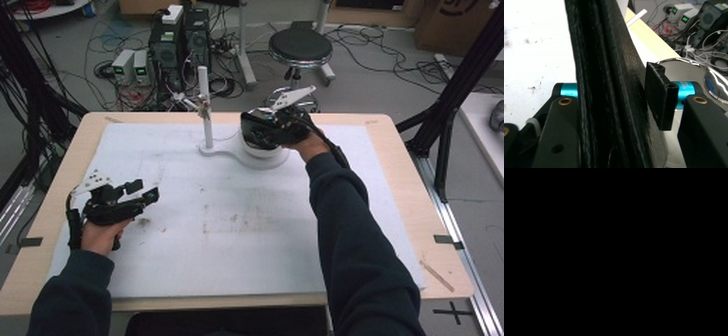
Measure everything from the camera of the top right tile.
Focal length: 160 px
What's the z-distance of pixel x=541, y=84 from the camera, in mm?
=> About 262 mm
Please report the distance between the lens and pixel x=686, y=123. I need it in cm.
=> About 7.5 cm
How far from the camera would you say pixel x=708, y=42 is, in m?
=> About 1.400 m
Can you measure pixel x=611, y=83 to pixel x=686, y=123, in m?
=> About 0.042 m
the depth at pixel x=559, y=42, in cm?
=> About 32.6 cm
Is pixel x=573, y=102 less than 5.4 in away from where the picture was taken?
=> Yes
